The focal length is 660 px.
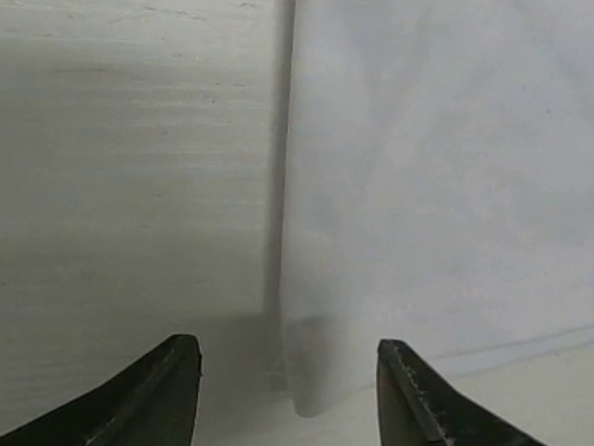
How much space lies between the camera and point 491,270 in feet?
0.624

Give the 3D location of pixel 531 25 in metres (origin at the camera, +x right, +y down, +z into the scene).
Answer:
(0.058, -0.049, 0.164)

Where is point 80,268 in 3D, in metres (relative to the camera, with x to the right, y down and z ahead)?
(-0.048, 0.010, 0.145)

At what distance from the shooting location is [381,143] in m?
0.162

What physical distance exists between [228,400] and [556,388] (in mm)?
120

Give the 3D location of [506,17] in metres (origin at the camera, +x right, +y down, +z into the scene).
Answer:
(0.051, -0.049, 0.161)

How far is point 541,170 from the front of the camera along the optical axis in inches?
7.19

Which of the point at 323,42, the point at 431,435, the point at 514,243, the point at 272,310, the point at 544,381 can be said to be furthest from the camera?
the point at 544,381

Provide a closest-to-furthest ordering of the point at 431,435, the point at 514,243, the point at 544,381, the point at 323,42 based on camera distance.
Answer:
1. the point at 431,435
2. the point at 323,42
3. the point at 514,243
4. the point at 544,381

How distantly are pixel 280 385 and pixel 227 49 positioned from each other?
0.295 feet

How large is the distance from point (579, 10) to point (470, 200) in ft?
0.178

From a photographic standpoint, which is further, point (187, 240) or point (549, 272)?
point (549, 272)

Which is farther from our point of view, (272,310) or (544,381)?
(544,381)

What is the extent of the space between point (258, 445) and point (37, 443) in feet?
0.354

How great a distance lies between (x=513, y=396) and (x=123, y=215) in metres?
0.145

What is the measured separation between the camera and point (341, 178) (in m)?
0.161

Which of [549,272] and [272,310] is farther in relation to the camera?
[549,272]

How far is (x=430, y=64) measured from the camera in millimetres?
158

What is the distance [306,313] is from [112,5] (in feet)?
0.286

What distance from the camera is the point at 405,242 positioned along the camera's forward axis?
17.5 cm

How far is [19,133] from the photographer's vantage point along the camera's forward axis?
13.1 centimetres

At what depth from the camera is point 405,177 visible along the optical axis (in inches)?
6.60

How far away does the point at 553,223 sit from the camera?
192 millimetres
